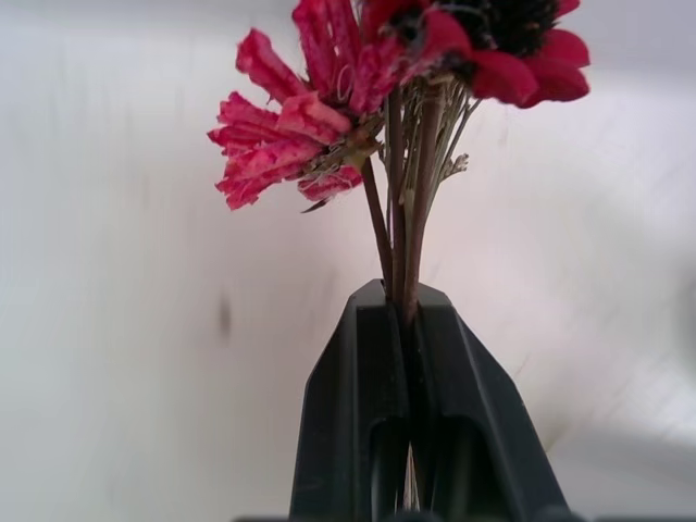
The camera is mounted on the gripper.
* **the spot at [551, 73] to the magenta-red flower at [325, 121] straight line:** 4 cm
* **the spot at [225, 110] camera range:** 9 cm
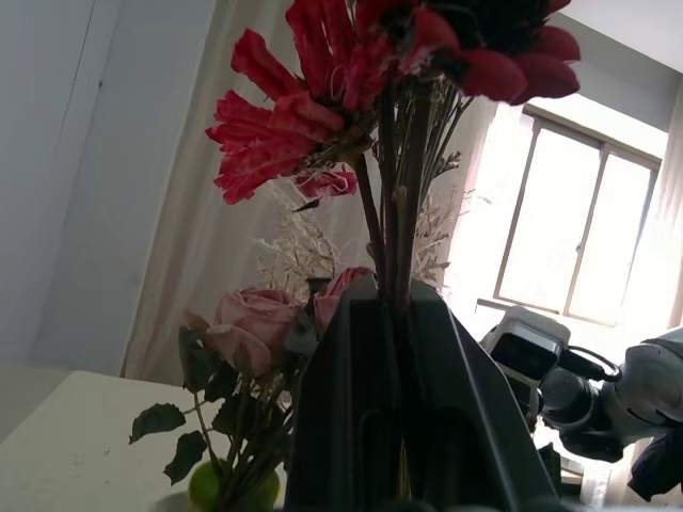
* **the spot at [568, 385] to the red flowers at [321, 118] straight line:** 37 cm
* **the red flowers at [321, 118] camera range:** 9 cm
